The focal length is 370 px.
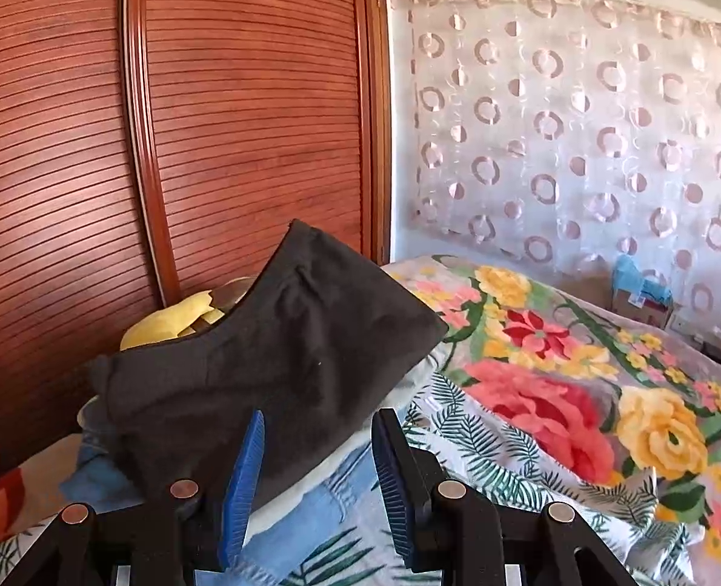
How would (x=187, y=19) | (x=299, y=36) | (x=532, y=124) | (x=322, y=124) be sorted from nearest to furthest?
(x=187, y=19) → (x=299, y=36) → (x=322, y=124) → (x=532, y=124)

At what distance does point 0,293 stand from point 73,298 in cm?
17.8

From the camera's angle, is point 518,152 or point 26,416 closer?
point 26,416

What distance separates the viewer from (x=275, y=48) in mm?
917

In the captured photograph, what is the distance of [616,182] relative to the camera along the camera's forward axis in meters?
1.264

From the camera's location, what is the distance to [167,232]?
0.830 meters

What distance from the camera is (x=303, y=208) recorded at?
120.6cm

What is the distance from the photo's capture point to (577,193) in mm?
1386

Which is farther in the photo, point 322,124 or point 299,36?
point 322,124

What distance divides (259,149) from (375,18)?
790 millimetres

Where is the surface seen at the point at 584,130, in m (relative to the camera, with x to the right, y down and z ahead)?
(0.919, -0.668, 1.265)

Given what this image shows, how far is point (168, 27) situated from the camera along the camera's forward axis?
25.56 inches

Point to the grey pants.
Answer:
(283,359)

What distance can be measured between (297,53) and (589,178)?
118.6 cm

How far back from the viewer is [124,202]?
0.718 meters

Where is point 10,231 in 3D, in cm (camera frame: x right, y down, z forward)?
(-66.8, -14.3, 51.1)

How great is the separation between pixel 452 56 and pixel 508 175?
1.924ft

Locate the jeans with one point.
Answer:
(320,511)

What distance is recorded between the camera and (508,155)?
1507mm
